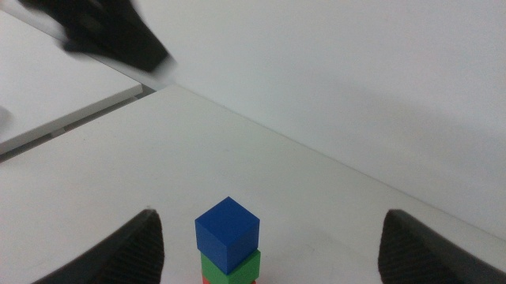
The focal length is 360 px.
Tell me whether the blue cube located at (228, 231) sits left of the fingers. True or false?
True
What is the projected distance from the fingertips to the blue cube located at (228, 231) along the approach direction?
~21.0 cm
